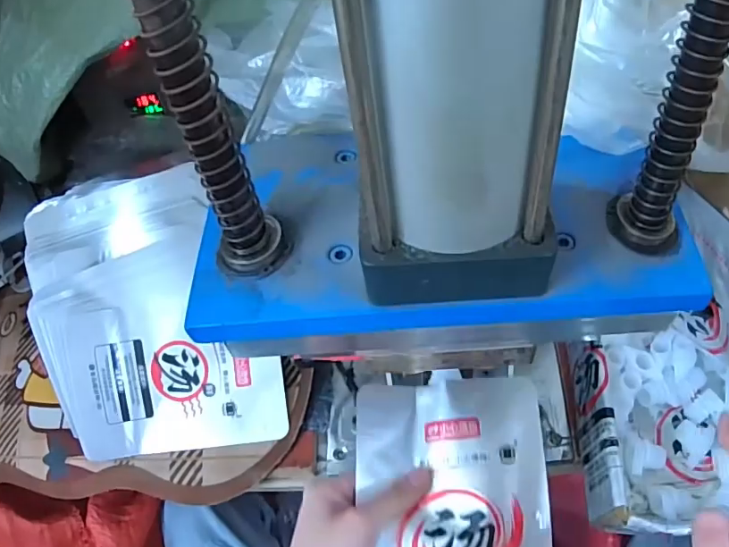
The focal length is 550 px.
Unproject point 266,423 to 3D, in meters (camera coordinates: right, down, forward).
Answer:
(-0.082, 0.121, 0.433)

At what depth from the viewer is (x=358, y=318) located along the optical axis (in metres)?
0.22

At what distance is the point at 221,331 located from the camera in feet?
0.74

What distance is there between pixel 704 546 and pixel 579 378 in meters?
0.22

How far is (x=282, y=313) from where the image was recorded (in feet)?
0.74

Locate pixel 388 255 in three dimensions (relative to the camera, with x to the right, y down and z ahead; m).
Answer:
(0.009, -0.006, 0.201)

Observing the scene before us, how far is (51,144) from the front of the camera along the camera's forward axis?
56.6 centimetres

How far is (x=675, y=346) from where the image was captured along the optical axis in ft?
1.26

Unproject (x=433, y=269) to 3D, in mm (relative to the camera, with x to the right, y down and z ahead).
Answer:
(25, -1, 202)

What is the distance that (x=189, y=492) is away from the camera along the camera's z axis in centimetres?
41.6

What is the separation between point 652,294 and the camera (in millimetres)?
210

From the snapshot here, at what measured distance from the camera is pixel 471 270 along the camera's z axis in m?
0.20

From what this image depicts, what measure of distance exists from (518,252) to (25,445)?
0.49 m

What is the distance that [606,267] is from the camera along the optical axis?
0.22 metres
